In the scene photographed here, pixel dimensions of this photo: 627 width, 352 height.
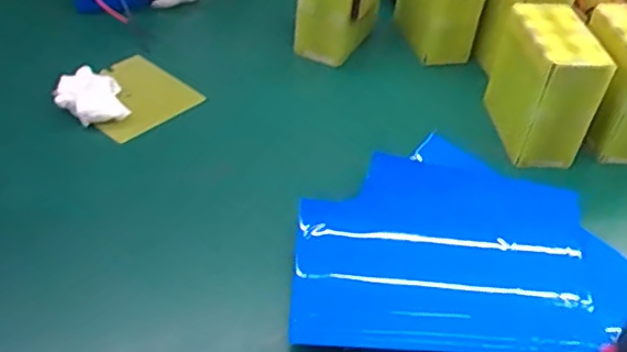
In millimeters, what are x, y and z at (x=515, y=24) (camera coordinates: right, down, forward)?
(241, -180, 767)

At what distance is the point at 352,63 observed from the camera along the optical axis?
931 millimetres

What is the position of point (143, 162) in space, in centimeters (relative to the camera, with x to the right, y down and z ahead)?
(-20.7, -1.7, 78.3)

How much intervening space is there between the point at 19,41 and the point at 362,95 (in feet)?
1.476

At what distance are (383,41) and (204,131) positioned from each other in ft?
1.014

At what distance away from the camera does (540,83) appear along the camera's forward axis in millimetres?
692

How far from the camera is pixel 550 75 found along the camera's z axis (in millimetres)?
680

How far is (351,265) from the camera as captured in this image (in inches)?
23.24

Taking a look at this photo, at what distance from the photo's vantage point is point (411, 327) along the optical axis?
526 mm

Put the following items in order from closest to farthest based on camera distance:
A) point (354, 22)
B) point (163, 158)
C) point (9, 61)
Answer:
point (9, 61)
point (163, 158)
point (354, 22)

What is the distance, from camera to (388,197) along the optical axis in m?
0.673

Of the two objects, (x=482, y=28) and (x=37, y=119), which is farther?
(x=482, y=28)

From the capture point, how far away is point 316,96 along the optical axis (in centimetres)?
91.4

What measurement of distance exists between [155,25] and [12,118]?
1.132 feet

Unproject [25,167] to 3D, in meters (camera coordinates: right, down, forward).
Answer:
(-0.320, -0.009, 0.715)

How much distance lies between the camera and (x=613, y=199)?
0.794 metres

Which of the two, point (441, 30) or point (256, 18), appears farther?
point (256, 18)

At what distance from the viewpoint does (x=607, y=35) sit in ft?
2.465

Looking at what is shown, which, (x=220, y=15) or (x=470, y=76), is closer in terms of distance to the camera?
(x=470, y=76)

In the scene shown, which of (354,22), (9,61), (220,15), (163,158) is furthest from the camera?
(220,15)

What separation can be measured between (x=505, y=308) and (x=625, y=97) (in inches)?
13.20

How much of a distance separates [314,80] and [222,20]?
0.296m

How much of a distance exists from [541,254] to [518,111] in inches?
8.37
